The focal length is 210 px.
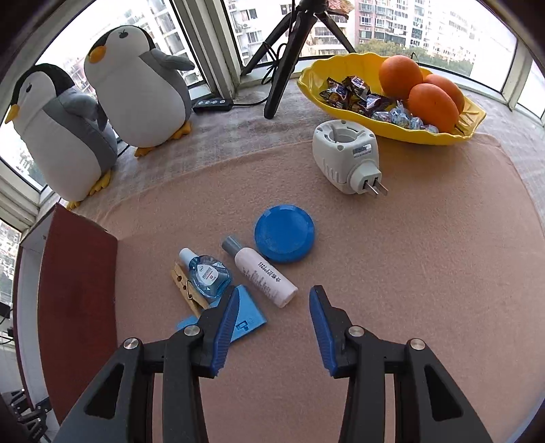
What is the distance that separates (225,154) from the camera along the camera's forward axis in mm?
235

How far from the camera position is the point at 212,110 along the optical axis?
0.28 meters

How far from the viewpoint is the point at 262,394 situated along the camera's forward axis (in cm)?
13.5

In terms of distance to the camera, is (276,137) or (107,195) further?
(107,195)

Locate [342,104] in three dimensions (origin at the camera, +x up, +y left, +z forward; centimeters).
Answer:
(15.7, -8.2, 20.4)

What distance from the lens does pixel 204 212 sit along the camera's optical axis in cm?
20.7

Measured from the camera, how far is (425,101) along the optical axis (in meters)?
0.16

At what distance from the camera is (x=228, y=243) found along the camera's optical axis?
0.17m

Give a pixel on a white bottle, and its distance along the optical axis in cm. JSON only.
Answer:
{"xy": [261, 271], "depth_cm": 15.5}

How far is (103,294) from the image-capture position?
0.17 metres

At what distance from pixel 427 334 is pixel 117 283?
323mm

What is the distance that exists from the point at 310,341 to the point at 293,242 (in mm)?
81

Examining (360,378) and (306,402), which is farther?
(306,402)

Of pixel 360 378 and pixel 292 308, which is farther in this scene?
pixel 292 308

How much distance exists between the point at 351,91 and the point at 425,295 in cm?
23.9

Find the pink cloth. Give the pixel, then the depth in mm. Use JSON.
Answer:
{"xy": [426, 273], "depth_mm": 149}

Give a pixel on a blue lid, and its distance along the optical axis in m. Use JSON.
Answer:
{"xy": [284, 233], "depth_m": 0.170}

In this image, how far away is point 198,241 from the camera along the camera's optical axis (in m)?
0.20

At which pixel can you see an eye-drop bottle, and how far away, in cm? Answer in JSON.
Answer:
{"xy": [204, 274], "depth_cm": 16.3}

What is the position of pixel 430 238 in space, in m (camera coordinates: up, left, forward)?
(-0.002, -0.149, 0.159)

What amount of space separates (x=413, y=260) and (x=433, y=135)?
0.12 m
